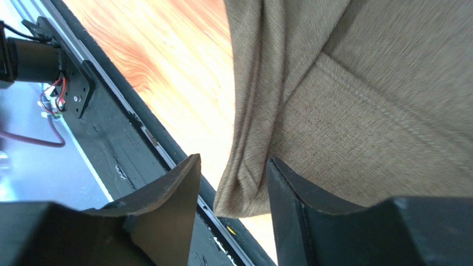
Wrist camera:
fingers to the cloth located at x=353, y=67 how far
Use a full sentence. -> The distance separating the cloth located at x=353, y=67 from the fingertips is 113 mm.
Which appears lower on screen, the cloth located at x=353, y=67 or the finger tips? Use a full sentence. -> The finger tips are lower in the 2D image.
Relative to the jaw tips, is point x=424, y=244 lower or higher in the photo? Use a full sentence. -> Point x=424, y=244 is lower in the photo.
